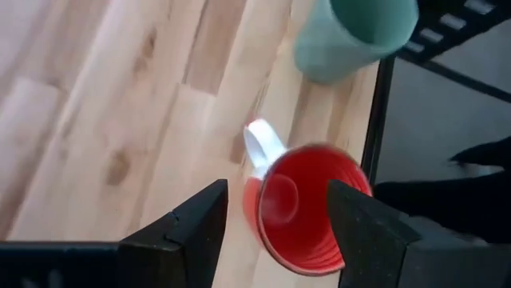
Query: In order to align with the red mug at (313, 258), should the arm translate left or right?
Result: right
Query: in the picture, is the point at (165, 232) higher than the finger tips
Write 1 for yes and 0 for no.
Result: 0
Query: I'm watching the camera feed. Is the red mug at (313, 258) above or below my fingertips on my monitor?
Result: below
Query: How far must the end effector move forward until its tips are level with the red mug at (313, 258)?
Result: 0.046 m
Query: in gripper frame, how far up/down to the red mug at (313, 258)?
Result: down by 0.080 m
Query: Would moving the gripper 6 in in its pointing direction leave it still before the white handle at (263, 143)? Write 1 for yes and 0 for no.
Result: 0
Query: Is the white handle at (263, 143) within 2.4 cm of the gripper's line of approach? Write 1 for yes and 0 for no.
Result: 1
